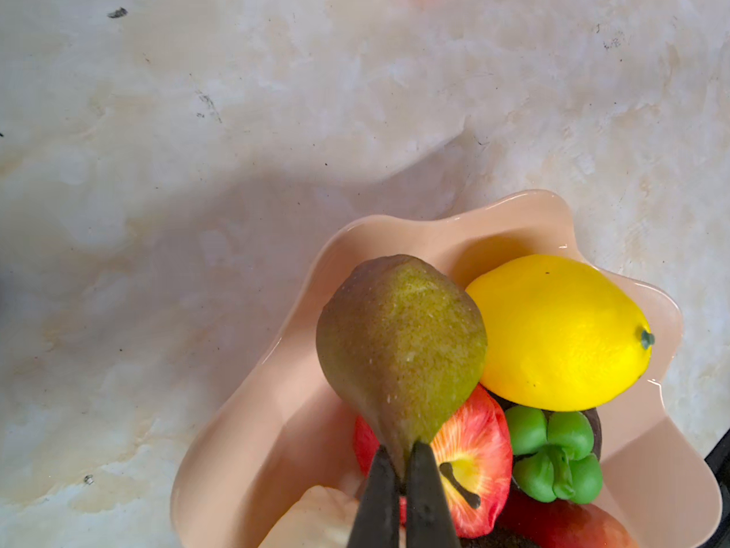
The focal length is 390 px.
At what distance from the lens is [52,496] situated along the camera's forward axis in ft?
0.609

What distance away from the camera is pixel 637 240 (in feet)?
0.889

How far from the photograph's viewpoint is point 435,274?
113 millimetres

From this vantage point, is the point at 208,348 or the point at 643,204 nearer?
the point at 208,348

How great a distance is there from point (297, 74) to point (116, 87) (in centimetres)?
8.9

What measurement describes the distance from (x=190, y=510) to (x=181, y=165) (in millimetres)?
144

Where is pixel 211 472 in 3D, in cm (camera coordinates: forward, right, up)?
(14.3, -5.2, -6.4)

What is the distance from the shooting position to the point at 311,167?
0.217 metres

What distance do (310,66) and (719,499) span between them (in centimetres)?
30.8

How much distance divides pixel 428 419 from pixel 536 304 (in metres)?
0.080

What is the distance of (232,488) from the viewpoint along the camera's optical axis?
5.98 inches

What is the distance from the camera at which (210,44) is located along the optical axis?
0.680 feet

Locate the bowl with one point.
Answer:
(269, 390)

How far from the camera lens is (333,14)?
22.4 centimetres

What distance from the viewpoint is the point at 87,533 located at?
0.188 m

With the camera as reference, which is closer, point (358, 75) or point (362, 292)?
point (362, 292)

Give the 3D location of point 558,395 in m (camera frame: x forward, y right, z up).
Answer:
(0.148, 0.076, -0.044)

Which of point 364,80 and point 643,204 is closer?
point 364,80
